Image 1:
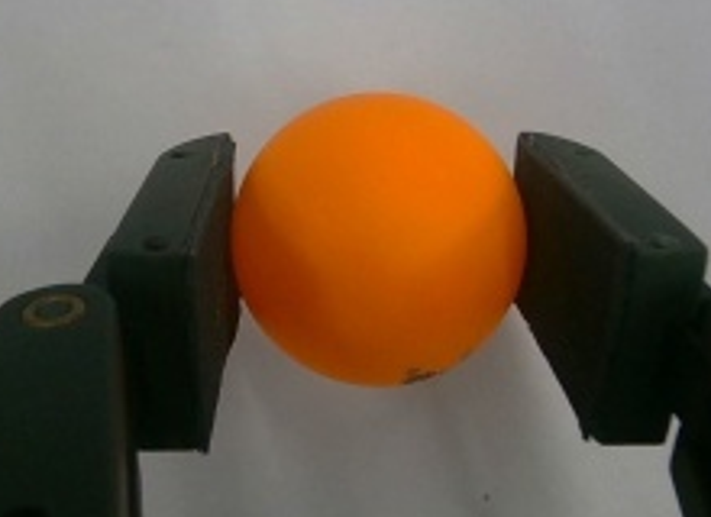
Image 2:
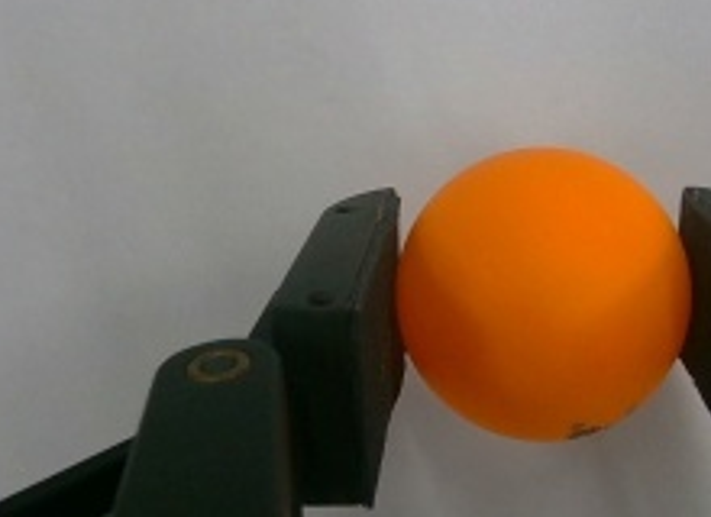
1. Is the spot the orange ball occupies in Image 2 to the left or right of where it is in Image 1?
right
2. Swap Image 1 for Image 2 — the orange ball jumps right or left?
right
